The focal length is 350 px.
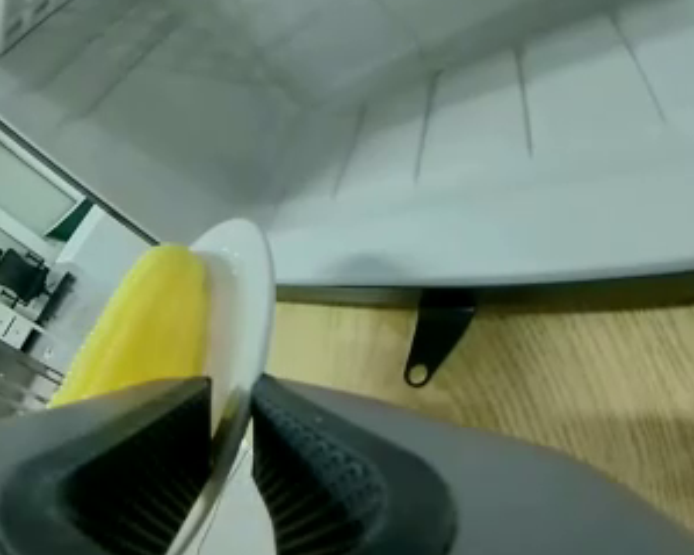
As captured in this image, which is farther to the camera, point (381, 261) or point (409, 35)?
point (409, 35)

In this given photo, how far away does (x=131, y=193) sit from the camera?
23.0 centimetres

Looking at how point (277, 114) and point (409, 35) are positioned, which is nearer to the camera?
point (409, 35)

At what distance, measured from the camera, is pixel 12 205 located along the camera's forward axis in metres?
3.21

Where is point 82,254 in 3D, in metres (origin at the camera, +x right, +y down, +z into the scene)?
(-1.809, -0.109, 1.974)

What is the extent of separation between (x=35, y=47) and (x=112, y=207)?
143 millimetres

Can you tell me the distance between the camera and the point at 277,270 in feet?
0.82

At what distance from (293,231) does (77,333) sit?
13.167ft

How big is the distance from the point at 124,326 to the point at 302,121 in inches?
11.12

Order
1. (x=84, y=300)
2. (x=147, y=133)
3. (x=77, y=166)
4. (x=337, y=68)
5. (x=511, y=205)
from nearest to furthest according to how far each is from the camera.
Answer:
(x=511, y=205), (x=77, y=166), (x=147, y=133), (x=337, y=68), (x=84, y=300)

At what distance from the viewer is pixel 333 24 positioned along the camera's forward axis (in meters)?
0.26

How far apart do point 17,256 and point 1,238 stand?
37.2 centimetres

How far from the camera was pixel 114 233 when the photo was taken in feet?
6.91

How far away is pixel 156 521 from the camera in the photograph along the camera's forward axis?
79 millimetres

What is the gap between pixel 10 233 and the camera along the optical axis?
323.1cm

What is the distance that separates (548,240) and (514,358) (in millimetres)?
67

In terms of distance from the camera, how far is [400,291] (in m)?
0.20

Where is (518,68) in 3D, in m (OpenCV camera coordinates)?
(0.115, -0.123, 0.198)

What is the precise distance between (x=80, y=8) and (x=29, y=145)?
0.426 ft

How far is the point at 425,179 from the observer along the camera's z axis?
0.21 metres

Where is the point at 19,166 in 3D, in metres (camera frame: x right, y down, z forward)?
(-4.323, -1.400, 3.196)

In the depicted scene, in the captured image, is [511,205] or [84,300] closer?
[511,205]

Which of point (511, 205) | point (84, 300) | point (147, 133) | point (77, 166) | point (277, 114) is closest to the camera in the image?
point (511, 205)
